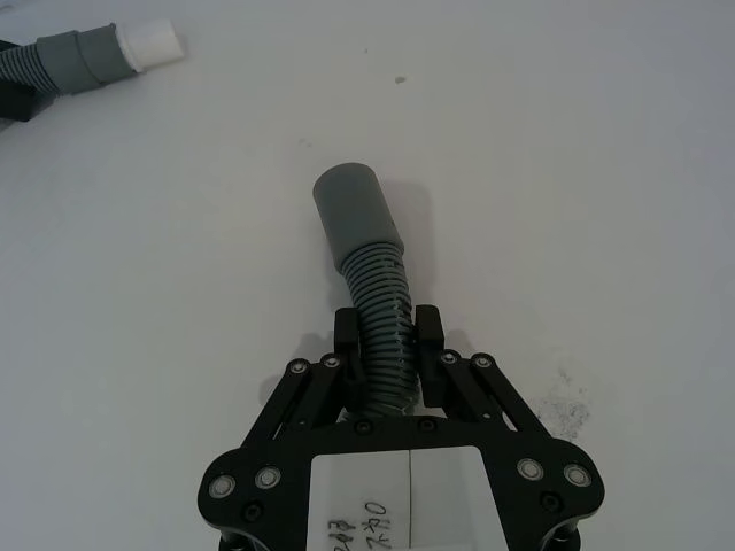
whats closer to the camera the white label at 436,495 or point 247,249
Tell me briefly.
Answer:
The white label at 436,495, I think.
Give me the depth of point 114,37. Tell me briefly.
Answer:
Roughly 8in from the viewpoint.
Report the depth value at point 386,534. Tell me briefly.
Answer:
4in.
